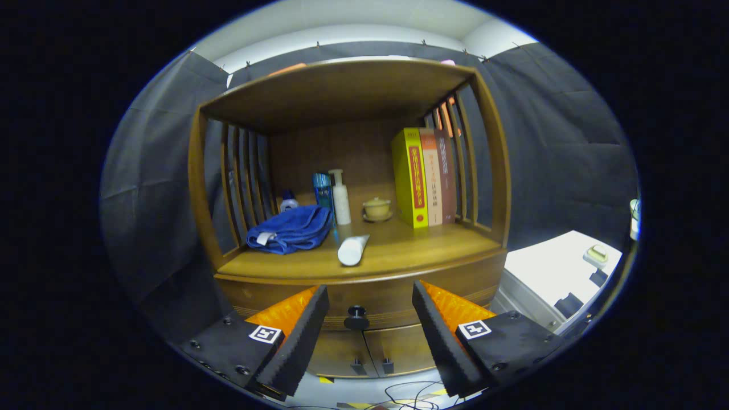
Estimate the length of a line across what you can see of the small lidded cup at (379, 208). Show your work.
Real size ≈ 8.6 cm
Edge pixels: (362, 212), (391, 207)
Size in pixels = √((391 - 362)² + (212 - 207)²) = 29 px
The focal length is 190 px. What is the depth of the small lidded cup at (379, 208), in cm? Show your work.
Distance from the camera = focal length × real size / size in pixels = 190 × 8.6 / 29 = 56.3 cm
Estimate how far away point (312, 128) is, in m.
0.562
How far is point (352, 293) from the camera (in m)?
0.255
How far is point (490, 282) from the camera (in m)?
0.263
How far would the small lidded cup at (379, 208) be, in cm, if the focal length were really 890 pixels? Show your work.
Distance from the camera = focal length × real size / size in pixels = 890 × 8.6 / 29 = 263.9 cm
